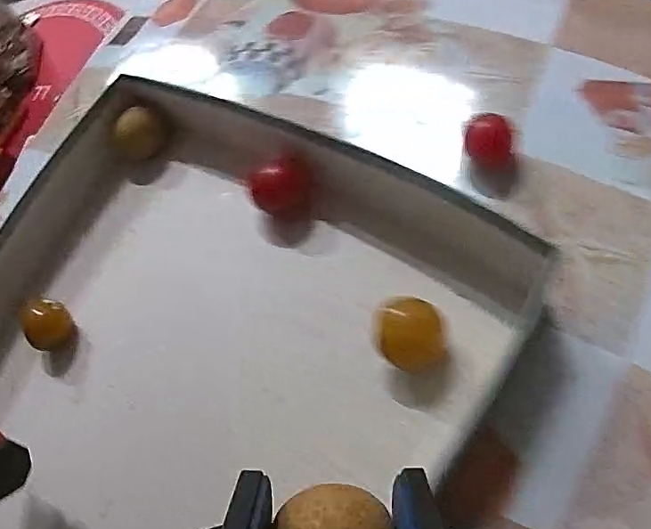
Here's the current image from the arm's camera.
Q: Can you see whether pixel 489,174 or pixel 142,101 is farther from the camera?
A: pixel 142,101
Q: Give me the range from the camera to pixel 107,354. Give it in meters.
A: 0.21
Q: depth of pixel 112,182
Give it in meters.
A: 0.25
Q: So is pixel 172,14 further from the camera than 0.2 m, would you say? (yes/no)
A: Yes
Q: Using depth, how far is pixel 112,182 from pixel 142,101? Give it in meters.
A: 0.04
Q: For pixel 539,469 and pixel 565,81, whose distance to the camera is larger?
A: pixel 565,81
